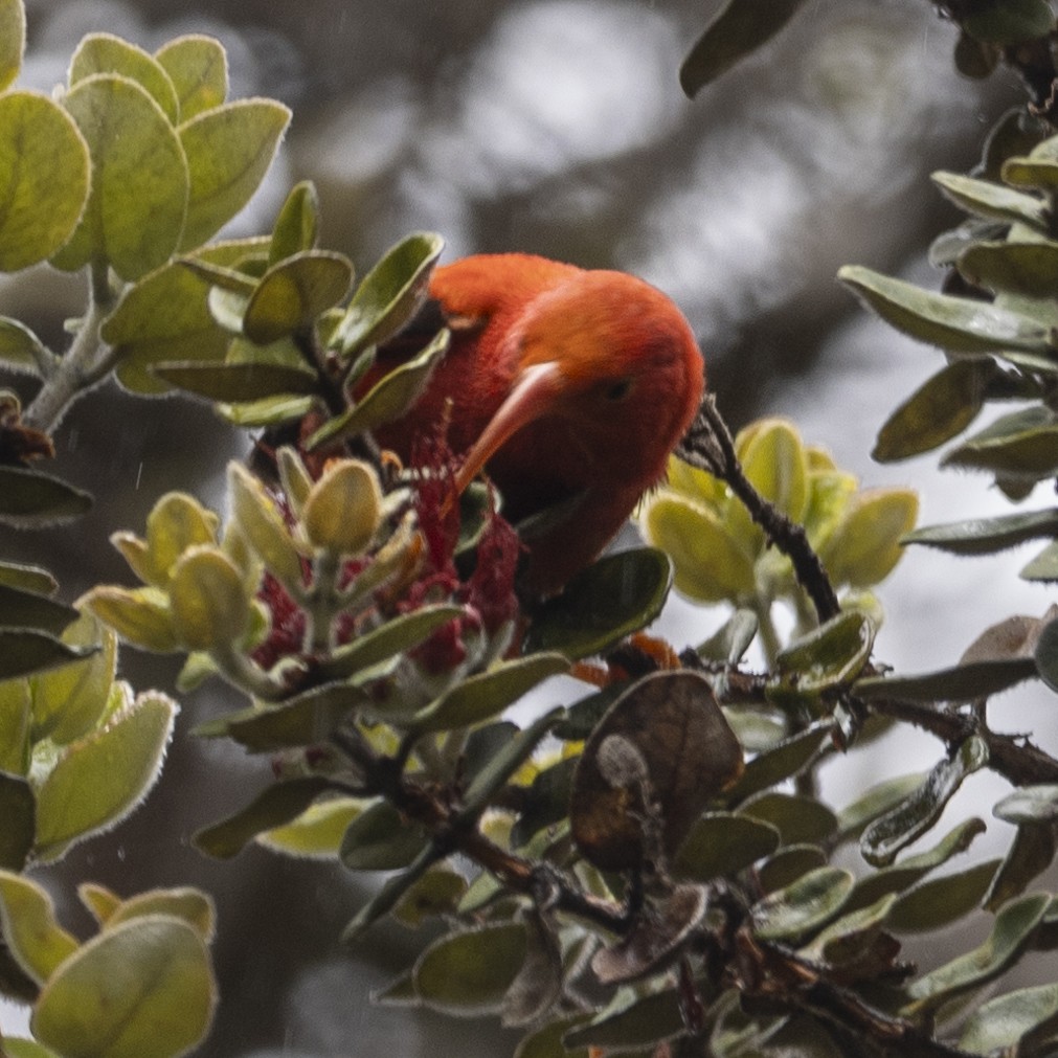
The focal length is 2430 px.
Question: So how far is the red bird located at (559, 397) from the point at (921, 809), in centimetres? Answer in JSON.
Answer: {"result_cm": 10.1}

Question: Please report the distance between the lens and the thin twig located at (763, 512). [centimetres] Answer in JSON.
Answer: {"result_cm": 30.8}

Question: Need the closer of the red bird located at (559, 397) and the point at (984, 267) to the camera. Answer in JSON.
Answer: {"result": "point at (984, 267)"}

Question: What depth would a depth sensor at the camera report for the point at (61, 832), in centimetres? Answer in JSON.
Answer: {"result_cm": 25.4}

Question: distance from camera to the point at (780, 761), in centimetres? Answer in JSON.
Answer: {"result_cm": 25.6}

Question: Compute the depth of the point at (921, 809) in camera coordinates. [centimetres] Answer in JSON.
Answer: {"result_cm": 26.7}

